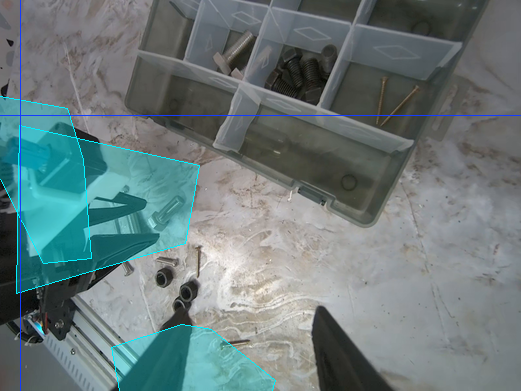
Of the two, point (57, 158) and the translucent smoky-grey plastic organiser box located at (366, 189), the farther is the translucent smoky-grey plastic organiser box located at (366, 189).
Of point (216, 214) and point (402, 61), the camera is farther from point (216, 214).
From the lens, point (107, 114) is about 335mm away.
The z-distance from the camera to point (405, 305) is 213mm.
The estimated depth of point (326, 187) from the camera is 232mm.
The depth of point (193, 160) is 286mm.
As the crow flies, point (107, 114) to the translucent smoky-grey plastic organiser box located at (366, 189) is 382mm.
